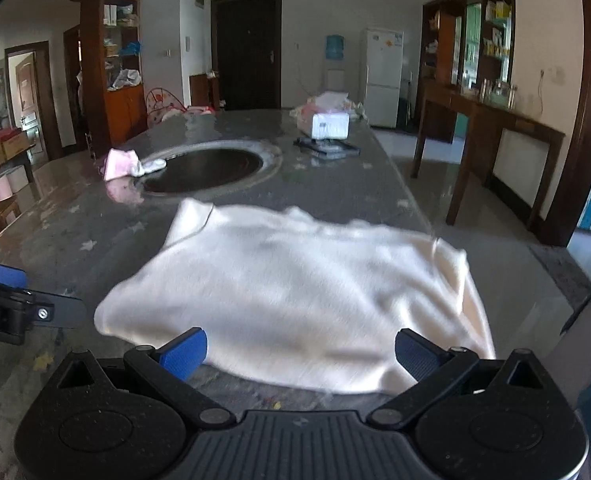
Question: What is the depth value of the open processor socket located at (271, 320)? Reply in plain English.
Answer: I'd need a view that shows the open processor socket, and this one doesn't.

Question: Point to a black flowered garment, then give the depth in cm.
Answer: I can't tell, because I don't see any black flowered garment.

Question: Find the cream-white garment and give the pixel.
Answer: (301, 294)

